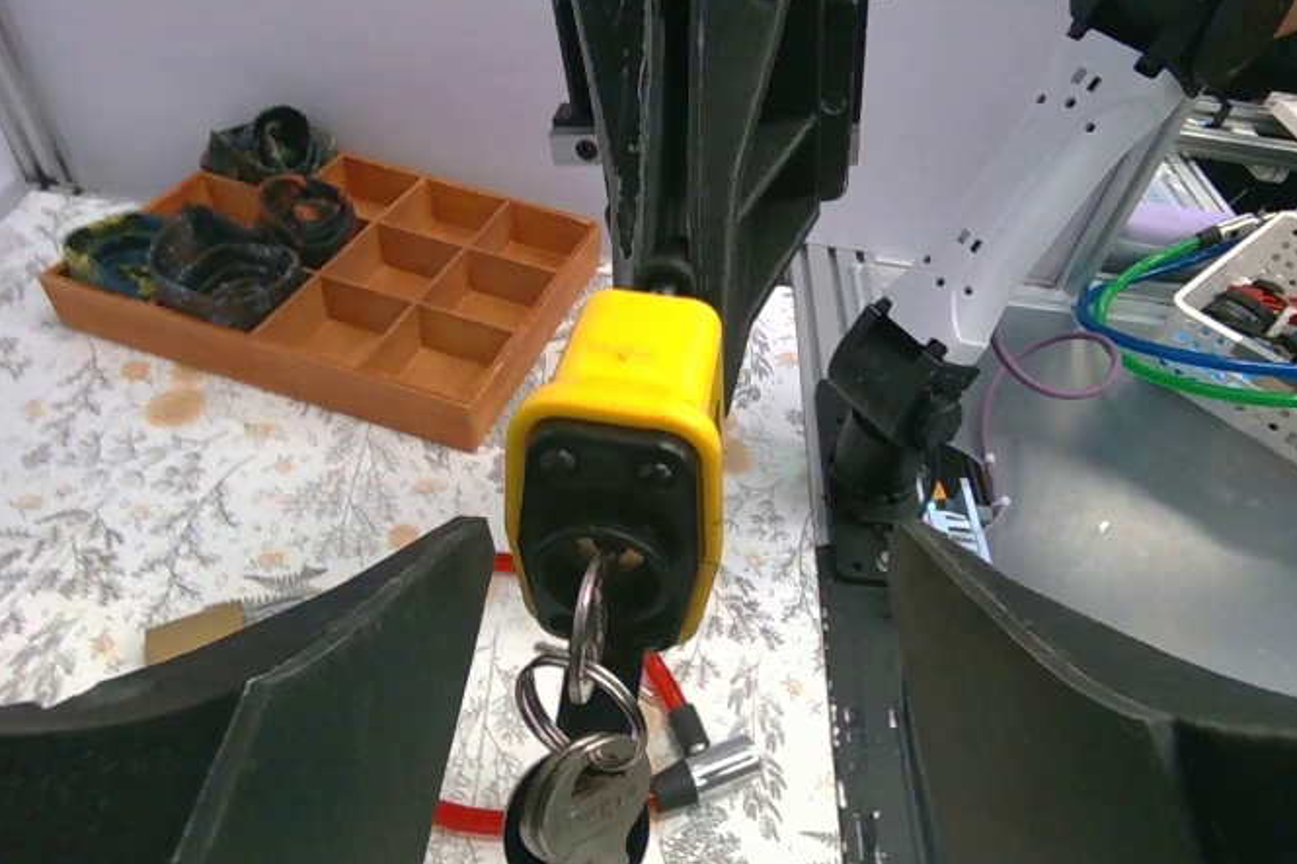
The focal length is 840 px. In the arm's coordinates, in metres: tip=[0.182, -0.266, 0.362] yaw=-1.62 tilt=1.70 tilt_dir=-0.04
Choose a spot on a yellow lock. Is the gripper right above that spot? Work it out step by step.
Yellow lock: pixel (613, 435)
Where the gripper would land: (688, 529)
Offset right in the image ≈ -0.014 m
Offset up in the image ≈ -0.022 m (measured parallel to the ground, though from here the point appears above the landing spot)
Image right, in the arm's axes = (cos(yaw), sin(yaw)) = (cos(-1.62), sin(-1.62)) = (-0.049, -0.999)
Image up, in the arm's axes = (-sin(yaw), cos(yaw)) = (0.999, -0.049)
Move = offset right × image right + offset up × image up = -0.014 × (-0.049, -0.999) + (-0.022) × (0.999, -0.049) = (-0.021, 0.015) m
Target = tip + move = (0.182, -0.266) + (-0.021, 0.015) = (0.161, -0.251) m
Distance to move = √((-0.021)² + 0.015²) = 0.026 m
Lined up (within 0.02 m)? 0.026 ≥ 0.02, so no
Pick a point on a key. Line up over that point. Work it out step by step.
Key: pixel (584, 810)
Where the gripper would land: (688, 529)
Offset right in the image ≈ -0.014 m
Offset up in the image ≈ -0.058 m
Image right, in the arm's axes = (cos(yaw), sin(yaw)) = (cos(-1.62), sin(-1.62)) = (-0.049, -0.999)
Image up, in the arm's axes = (-sin(yaw), cos(yaw)) = (0.999, -0.049)
Move = offset right × image right + offset up × image up = -0.014 × (-0.049, -0.999) + (-0.058) × (0.999, -0.049) = (-0.057, 0.017) m
Target = tip + move = (0.182, -0.266) + (-0.057, 0.017) = (0.125, -0.249) m
Distance to move = √((-0.057)² + 0.017²) = 0.059 m
Lined up already (within 0.02 m)? 0.059 ≥ 0.02, so no
